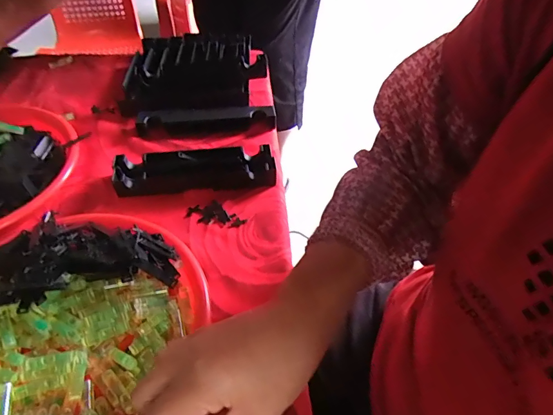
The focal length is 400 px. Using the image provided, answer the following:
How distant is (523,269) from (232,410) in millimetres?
185

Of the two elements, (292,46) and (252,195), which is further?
(292,46)

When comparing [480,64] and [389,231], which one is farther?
[389,231]

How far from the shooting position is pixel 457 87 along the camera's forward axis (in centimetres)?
28.7

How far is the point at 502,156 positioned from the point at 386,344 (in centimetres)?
22.2

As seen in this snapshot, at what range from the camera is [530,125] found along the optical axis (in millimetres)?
214

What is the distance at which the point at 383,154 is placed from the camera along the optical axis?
1.160 ft

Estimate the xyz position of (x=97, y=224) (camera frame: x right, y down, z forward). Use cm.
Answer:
(-18.9, 1.8, 41.9)

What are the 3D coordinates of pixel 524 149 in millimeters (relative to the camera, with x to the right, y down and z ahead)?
(136, -32, 217)

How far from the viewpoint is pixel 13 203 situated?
452 millimetres

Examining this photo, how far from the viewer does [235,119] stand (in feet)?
1.872

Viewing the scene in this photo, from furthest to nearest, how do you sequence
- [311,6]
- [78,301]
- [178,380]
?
[311,6], [78,301], [178,380]

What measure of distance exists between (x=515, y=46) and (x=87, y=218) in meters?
0.411

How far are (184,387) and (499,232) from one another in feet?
0.669

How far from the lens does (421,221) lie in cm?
32.4

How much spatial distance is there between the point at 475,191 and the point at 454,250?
43 mm

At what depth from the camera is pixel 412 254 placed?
0.329 meters

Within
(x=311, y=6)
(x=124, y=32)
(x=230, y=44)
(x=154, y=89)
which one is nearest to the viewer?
(x=154, y=89)

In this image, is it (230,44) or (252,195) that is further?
(230,44)

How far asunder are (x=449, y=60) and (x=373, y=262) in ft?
0.521

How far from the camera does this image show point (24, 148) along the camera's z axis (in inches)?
20.70

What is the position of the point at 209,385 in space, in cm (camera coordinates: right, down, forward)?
(-3.8, 10.1, 22.5)

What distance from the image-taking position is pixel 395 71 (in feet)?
1.167
